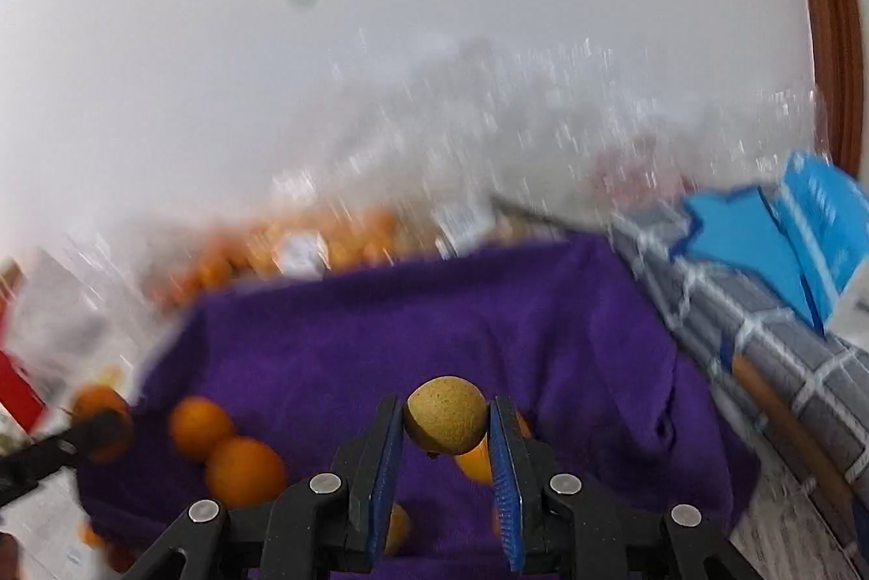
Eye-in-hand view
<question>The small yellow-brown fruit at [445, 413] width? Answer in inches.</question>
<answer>approximately 0.9 in</answer>
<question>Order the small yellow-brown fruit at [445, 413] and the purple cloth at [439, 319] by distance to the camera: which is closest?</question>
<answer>the small yellow-brown fruit</answer>
